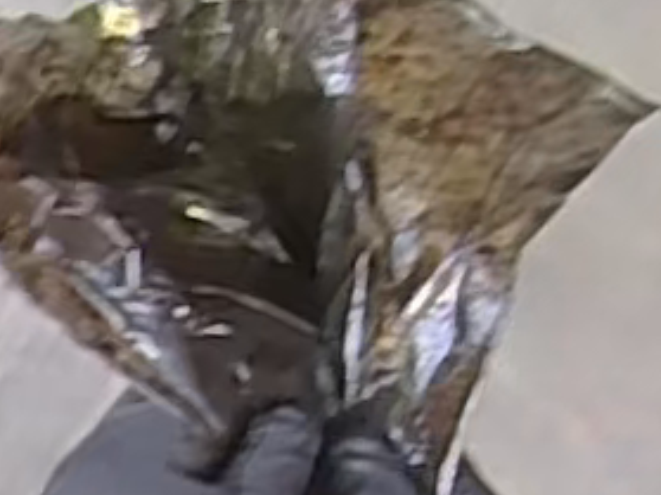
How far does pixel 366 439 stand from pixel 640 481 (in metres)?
0.57

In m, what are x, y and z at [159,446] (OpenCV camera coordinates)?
(-0.053, 0.061, 0.457)

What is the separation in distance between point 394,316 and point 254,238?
0.11 meters

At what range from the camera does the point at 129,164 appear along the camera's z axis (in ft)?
1.98

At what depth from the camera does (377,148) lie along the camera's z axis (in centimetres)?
53.6

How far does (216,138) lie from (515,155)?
17.9 centimetres

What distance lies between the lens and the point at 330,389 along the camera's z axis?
523 millimetres

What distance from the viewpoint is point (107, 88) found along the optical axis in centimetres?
65.1

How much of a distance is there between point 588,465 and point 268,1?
0.53 meters

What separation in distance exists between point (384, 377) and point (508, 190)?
3.05 inches

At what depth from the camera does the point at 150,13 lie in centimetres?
64.2

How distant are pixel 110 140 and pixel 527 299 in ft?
1.53

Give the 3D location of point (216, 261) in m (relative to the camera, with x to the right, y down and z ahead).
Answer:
(-0.046, 0.006, 0.597)

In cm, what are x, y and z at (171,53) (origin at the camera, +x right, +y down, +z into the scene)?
(-6.8, -8.4, 63.9)

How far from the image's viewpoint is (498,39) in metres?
0.58

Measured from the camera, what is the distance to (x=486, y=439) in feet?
3.29

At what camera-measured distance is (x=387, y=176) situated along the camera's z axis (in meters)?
0.53

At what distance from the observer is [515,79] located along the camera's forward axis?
0.57 metres
